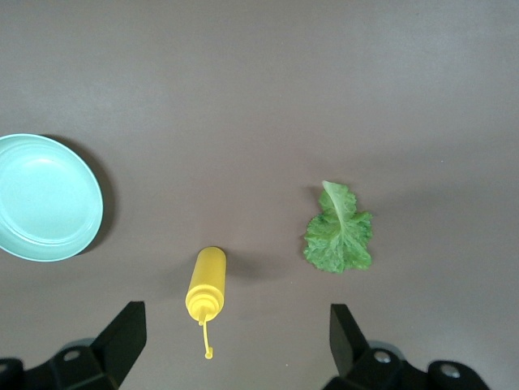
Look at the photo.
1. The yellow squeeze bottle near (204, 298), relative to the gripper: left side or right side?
left
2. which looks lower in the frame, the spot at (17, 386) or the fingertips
the spot at (17, 386)
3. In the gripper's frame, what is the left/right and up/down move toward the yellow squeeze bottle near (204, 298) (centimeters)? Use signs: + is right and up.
(-5.6, -8.8)
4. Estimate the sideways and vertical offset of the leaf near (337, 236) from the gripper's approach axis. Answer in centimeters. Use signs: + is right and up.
(13.4, -4.1)
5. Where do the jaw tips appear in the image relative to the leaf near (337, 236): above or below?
below
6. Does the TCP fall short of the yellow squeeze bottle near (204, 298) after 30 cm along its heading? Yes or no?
no
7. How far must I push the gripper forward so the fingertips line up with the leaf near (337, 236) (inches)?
12.9
